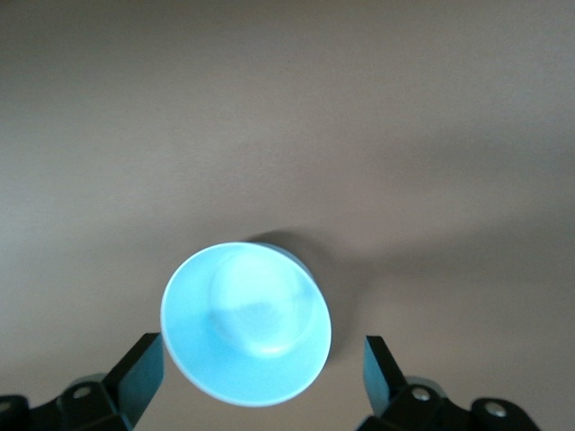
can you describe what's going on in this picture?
a light blue, round, open container sits on a plain greyish surface, with its inside facing the camera. two dark gripper fingers reach in from the bottom, one on either side of it. soft shadows fall across the surface to the right.
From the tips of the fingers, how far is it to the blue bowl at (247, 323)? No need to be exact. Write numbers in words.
One hundred twenty-three millimetres.
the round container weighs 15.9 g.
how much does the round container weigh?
it weighs 15.9 g.
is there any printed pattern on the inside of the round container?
no, it looks plain
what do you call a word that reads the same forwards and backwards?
it's called a palindrome.
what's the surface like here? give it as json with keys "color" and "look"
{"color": "greyish beige", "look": "plain and smooth"}
